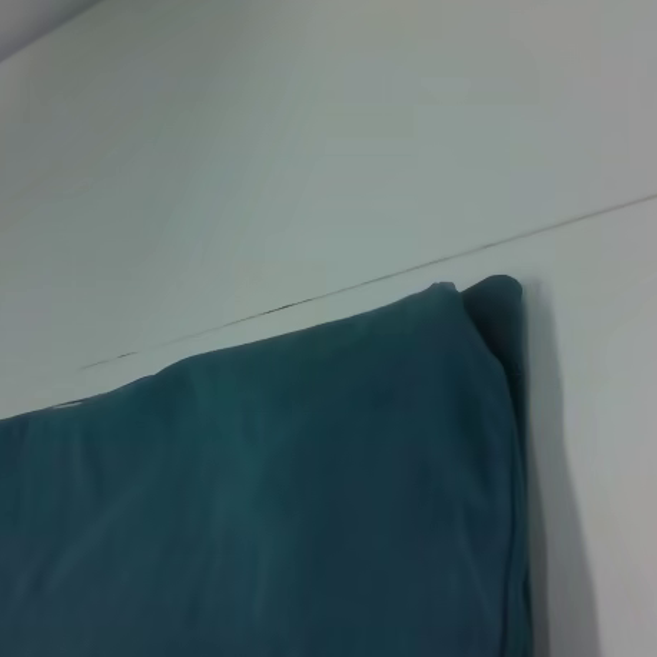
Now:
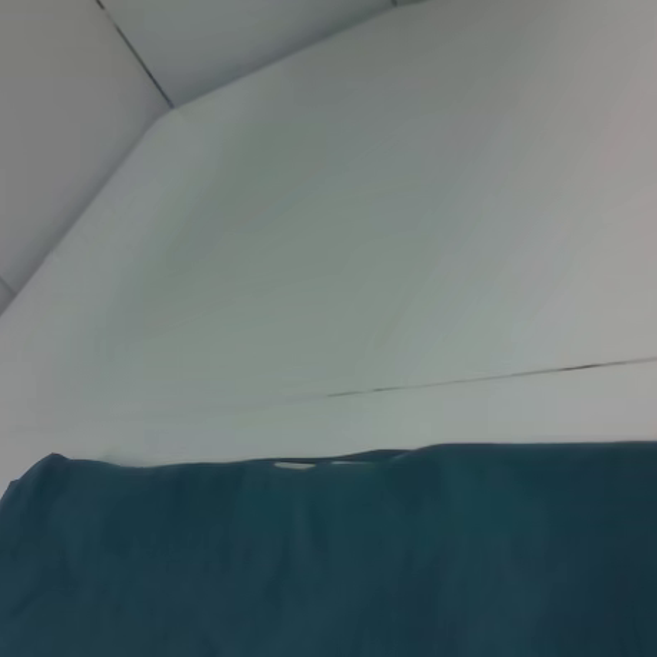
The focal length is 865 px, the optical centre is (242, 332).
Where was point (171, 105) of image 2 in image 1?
out of view
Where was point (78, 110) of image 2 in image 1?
out of view
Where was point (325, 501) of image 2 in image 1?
[96, 428]
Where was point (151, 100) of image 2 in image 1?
out of view
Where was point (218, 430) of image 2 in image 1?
[0, 390]
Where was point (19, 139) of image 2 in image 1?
out of view
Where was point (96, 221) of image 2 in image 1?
out of view
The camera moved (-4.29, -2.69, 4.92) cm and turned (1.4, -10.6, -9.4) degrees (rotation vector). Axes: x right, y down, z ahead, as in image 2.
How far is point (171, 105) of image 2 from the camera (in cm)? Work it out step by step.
Match in image 1: out of view, so can't triangulate
Depth ≈ 123.0 cm
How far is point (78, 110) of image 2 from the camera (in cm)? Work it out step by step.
Match in image 1: out of view, so can't triangulate
Depth ≈ 112.3 cm
